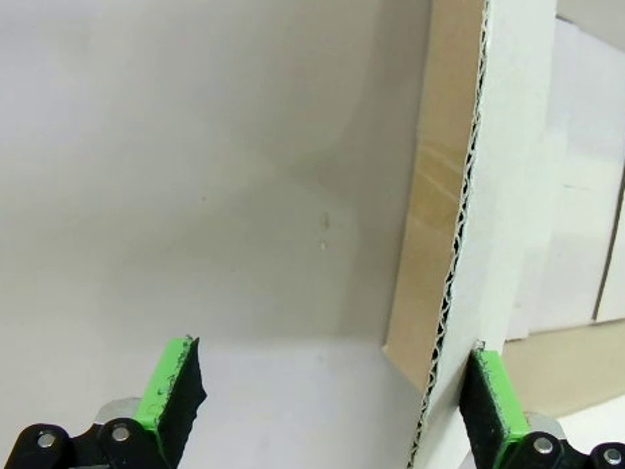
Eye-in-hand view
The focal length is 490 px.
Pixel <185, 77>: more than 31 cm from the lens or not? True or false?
False.

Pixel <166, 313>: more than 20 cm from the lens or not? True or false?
True.

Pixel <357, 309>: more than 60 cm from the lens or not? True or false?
False.

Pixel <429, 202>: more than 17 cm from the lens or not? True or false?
True.

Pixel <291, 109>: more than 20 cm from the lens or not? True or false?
True.

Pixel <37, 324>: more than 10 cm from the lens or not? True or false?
True.

